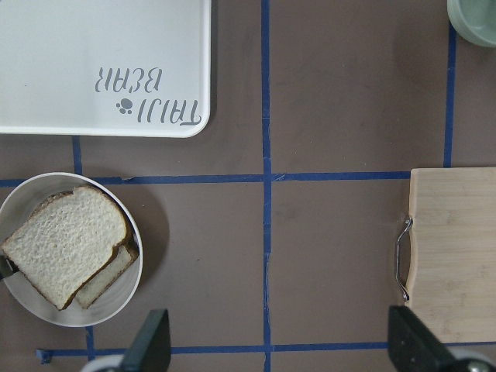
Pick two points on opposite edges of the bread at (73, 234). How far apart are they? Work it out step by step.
Real span ≈ 13.6 cm
Opposite edges: (29, 281), (109, 198)
Span in pixels = √((109 − 29)² + (281 − 198)²) = 115 px
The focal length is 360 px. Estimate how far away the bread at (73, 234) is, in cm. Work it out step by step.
Depth = focal length × real span ÷ span in pixels = 360 × 13.6 ÷ 115 = 42.6 cm
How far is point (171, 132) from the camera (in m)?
0.46
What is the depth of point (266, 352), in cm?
50.0
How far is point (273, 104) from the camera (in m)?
0.46
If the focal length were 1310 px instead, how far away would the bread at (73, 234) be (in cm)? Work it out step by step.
Depth = focal length × real span ÷ span in pixels = 1310 × 13.6 ÷ 115 = 154.9 cm
